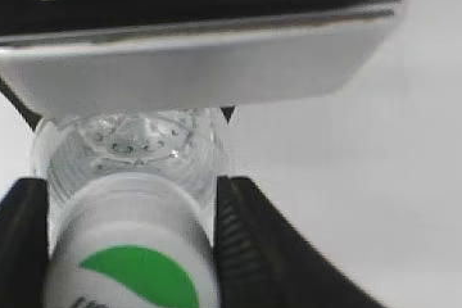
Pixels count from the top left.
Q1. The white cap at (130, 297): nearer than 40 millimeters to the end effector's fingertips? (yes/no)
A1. yes

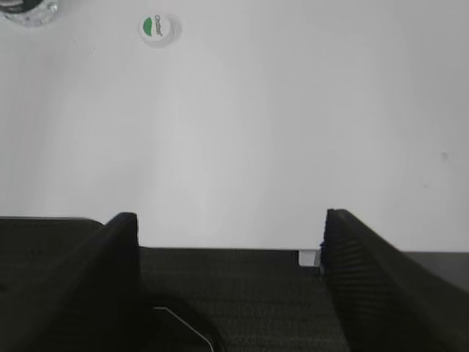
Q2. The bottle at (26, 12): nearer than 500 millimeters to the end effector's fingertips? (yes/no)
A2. yes

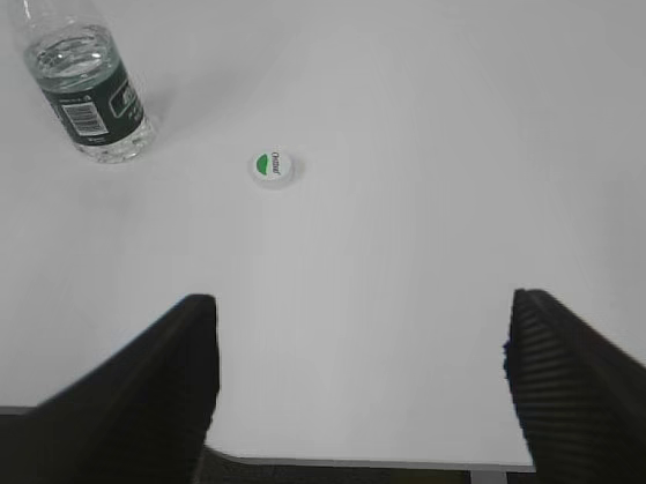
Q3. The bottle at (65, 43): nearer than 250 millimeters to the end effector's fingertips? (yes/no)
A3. no

